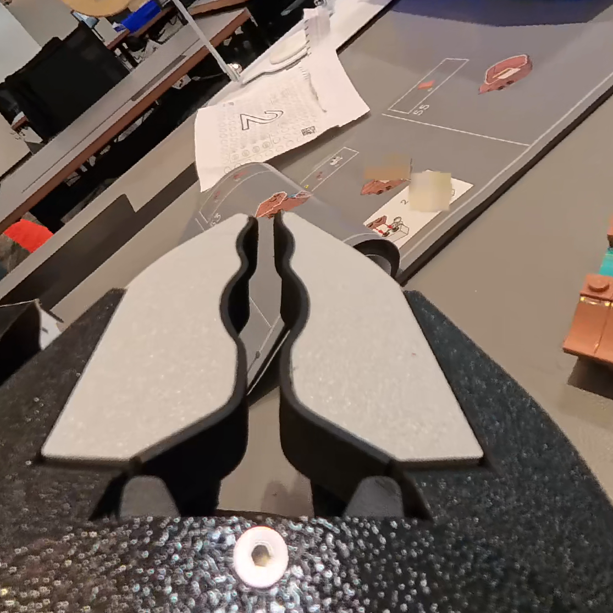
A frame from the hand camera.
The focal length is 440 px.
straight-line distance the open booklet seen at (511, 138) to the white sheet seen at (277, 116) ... 0.21m
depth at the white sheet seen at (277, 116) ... 0.37m
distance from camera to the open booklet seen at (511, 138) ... 0.22m
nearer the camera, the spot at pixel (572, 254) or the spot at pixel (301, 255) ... the spot at pixel (301, 255)
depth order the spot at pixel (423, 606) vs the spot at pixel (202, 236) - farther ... the spot at pixel (202, 236)
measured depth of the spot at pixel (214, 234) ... 0.11m
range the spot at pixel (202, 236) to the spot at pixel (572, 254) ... 0.14m
